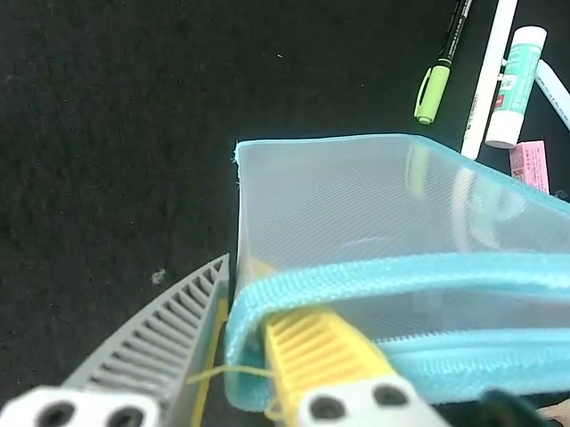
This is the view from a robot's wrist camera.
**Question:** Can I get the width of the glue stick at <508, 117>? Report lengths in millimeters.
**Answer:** 24 millimeters

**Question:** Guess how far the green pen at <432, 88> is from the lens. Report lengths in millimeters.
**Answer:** 349 millimeters

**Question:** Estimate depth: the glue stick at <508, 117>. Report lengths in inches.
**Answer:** 13.3 inches

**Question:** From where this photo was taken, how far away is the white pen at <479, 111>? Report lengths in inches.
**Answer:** 13.6 inches

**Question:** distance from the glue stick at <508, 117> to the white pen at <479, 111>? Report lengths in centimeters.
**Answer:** 2.3 centimeters

